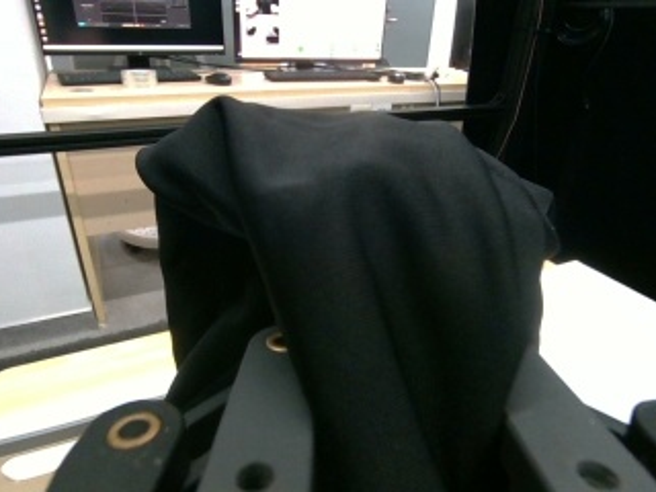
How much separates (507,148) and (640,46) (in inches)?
17.43

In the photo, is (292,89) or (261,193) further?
(292,89)

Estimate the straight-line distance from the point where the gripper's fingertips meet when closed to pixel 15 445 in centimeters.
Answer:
28.4

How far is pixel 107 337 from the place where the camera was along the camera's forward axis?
139.5cm

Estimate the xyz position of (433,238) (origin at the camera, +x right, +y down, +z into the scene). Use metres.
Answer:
(0.016, -0.001, 0.069)

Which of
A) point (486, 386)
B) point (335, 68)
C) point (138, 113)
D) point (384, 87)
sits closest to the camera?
point (486, 386)

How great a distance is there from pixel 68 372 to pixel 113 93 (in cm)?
100.6

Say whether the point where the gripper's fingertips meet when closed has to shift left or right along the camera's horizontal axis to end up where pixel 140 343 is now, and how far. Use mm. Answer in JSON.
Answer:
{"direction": "left", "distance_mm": 225}

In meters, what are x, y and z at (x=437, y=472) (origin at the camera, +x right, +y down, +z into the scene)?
(0.016, 0.033, 0.064)

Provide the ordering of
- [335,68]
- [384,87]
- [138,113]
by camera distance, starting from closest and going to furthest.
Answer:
1. [138,113]
2. [384,87]
3. [335,68]

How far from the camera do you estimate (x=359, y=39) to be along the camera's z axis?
1835mm

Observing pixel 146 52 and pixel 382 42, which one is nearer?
pixel 146 52

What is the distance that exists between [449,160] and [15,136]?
3.656 feet

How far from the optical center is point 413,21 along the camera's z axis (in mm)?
3976

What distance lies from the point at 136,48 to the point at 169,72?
18.1 cm

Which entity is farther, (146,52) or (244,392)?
(146,52)

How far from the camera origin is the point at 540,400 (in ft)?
0.218

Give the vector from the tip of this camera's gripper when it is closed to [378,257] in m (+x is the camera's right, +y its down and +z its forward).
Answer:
(0.001, -0.006, -0.044)

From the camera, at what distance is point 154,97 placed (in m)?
1.247

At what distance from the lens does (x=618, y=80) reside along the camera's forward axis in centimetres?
135.3

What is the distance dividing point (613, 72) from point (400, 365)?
1.639 meters

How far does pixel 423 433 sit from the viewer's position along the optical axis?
6.5 cm

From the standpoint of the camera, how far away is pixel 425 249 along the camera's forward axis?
6.8 cm

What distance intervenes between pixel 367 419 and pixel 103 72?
1628 mm

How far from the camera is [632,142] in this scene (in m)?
1.340

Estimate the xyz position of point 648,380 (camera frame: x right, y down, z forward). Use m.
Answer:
(0.341, 0.143, 0.477)

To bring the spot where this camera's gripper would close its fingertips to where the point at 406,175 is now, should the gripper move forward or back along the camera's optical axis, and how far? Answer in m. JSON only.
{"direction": "back", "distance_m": 0.041}
